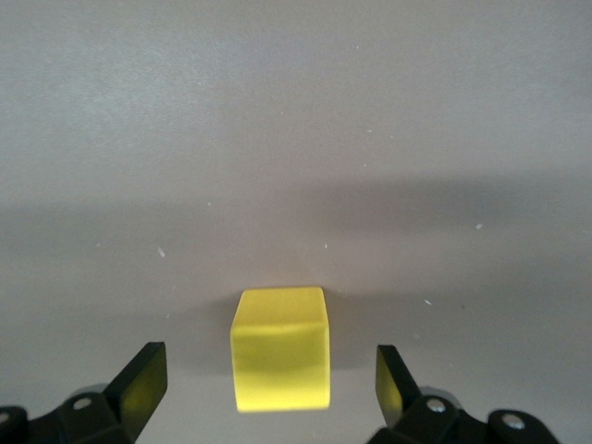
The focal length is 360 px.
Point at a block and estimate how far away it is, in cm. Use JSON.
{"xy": [280, 355], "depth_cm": 18.1}
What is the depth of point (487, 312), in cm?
22.6
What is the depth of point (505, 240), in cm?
21.5
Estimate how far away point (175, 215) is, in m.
0.21
